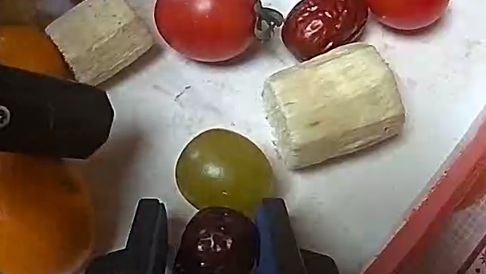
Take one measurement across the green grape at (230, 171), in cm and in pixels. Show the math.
Actual span ≈ 2.6 cm
Edges: (176, 164), (274, 177)
Span in pixels = √((274 - 176)² + (177 - 164)²) = 99 px
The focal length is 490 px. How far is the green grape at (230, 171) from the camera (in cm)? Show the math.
Depth = focal length × actual span / span in pixels = 490 × 2.6 / 99 = 12.9 cm
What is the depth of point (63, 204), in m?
0.119
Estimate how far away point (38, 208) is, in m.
0.115
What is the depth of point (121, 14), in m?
0.150
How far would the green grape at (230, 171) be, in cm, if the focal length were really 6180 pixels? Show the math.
Depth = focal length × actual span / span in pixels = 6180 × 2.6 / 99 = 162.3 cm
